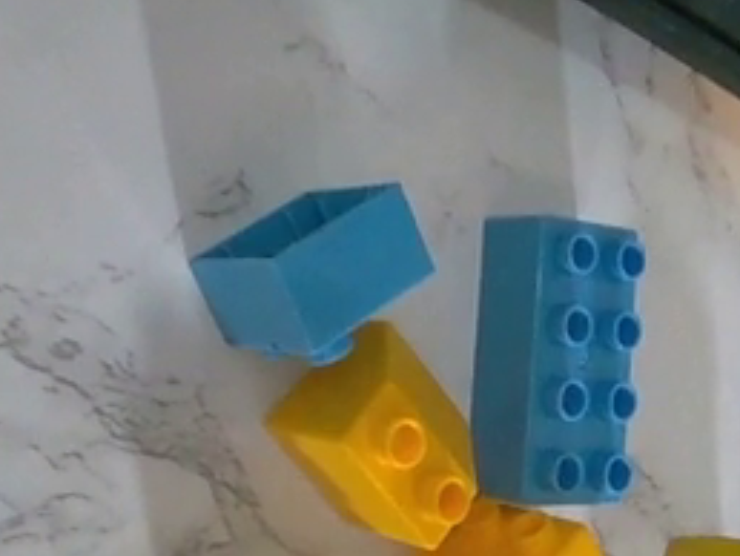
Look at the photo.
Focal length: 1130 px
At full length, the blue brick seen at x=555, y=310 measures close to 62 mm.
